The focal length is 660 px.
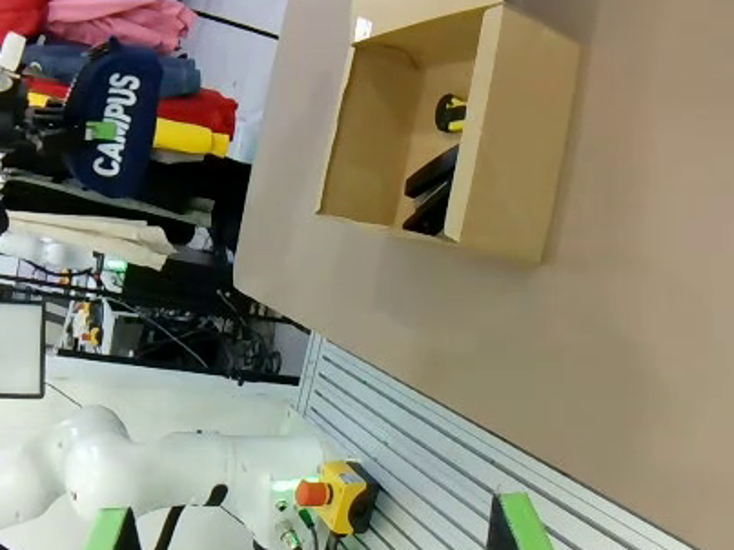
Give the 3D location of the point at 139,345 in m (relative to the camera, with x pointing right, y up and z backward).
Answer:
(-1.179, -0.357, -3.272)

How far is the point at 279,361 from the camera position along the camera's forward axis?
10.227 ft

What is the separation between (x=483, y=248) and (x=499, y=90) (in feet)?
0.378

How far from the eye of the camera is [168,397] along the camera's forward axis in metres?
1.213

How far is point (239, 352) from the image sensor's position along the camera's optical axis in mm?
3403

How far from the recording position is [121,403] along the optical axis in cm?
115.6

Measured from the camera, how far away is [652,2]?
0.430m

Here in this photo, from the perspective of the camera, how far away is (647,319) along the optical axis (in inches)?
16.10

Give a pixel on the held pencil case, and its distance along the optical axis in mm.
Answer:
[112, 112], 772 mm

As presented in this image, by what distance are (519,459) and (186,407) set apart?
2.512 ft

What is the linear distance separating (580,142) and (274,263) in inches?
22.32

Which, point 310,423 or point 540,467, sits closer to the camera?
point 540,467

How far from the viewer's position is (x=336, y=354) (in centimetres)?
103.7

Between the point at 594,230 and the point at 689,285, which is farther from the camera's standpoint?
the point at 594,230

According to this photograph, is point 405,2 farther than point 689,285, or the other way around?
point 405,2

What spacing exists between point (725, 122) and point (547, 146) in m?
0.148

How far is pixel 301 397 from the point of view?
1108mm

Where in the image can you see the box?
(523, 146)

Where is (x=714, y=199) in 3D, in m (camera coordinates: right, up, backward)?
(0.219, 0.050, -0.375)
